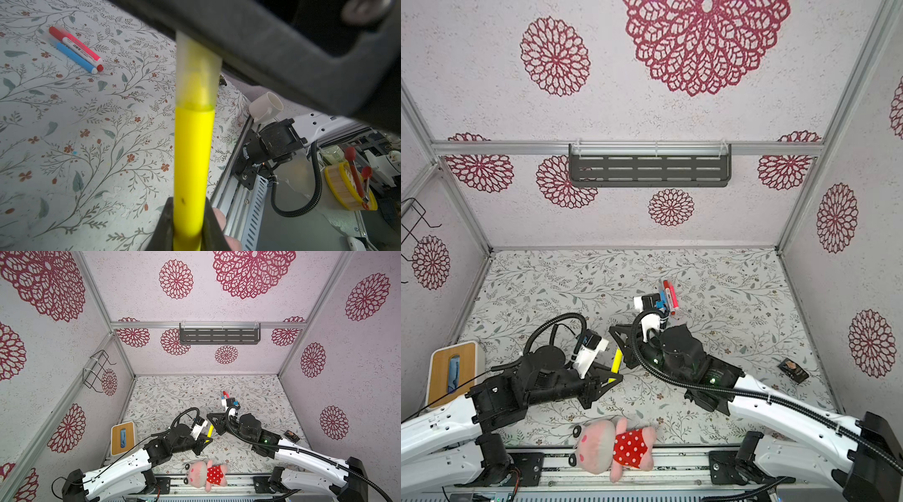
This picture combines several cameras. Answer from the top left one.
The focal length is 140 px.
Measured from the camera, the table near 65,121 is 27 centimetres away.
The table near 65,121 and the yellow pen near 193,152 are 32 centimetres apart.
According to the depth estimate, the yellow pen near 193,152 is 5 centimetres from the camera.
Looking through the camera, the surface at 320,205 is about 48 centimetres away.
